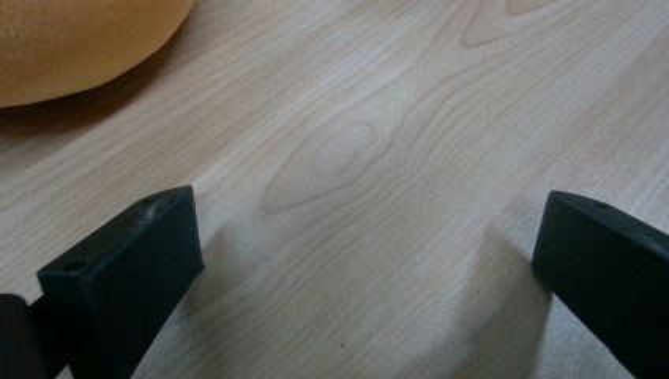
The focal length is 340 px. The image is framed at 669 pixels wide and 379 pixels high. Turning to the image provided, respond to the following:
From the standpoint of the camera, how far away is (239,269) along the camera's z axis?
9.7 cm

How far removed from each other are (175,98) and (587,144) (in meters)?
0.143

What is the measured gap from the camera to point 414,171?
11.0cm

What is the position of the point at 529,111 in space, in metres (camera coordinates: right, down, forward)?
(0.069, -0.028, 0.120)

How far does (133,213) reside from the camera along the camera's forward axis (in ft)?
0.226

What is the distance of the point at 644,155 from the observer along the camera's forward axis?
0.113 meters

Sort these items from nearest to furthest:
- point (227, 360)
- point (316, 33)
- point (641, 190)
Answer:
point (227, 360) < point (641, 190) < point (316, 33)

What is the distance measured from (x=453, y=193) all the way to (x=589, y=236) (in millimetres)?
41

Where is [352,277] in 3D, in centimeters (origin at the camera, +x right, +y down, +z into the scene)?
(0.5, 2.4, 9.6)

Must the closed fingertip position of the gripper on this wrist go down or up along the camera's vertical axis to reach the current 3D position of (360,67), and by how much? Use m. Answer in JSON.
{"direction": "up", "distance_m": 0.053}

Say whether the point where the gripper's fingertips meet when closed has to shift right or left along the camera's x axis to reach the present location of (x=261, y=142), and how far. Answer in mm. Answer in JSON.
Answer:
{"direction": "left", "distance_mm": 34}

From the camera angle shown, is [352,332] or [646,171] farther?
[646,171]

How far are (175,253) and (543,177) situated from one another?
0.109 meters

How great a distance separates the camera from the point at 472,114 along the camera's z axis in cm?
11.9

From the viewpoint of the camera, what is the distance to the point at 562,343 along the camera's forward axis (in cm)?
8.9

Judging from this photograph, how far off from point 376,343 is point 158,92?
0.363 ft

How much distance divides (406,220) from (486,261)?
0.025 m

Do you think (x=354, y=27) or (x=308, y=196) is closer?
(x=308, y=196)

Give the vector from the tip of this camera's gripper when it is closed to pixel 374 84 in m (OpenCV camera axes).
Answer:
(0.005, -0.046, 0.011)

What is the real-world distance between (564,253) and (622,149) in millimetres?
65

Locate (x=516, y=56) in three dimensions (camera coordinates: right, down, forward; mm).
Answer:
(70, -52, 131)

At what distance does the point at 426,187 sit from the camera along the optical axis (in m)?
0.108

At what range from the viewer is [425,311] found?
3.63 inches

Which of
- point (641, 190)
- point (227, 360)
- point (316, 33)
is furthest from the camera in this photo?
point (316, 33)

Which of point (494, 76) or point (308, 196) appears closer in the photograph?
point (308, 196)

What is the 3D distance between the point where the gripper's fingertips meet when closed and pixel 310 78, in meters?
0.053

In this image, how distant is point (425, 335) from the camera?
9.0 cm
